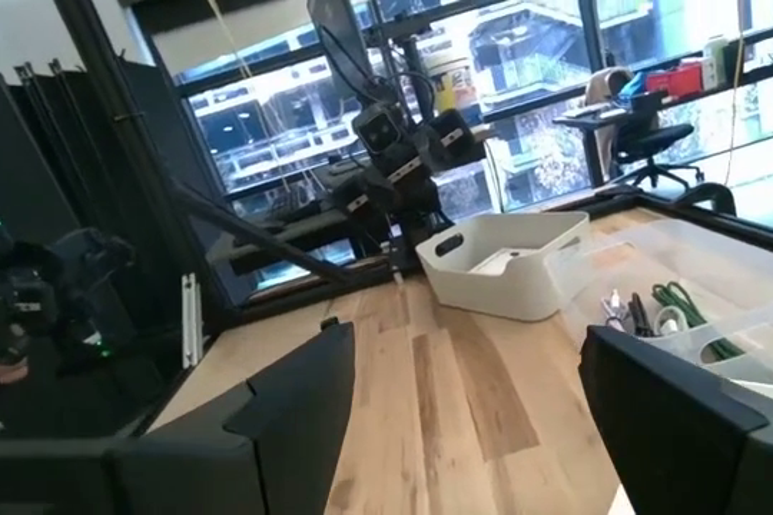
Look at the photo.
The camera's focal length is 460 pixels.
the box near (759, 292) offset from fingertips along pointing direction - 290 millimeters.
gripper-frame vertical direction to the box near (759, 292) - Down.
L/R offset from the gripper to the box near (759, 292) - 294 millimeters to the right.
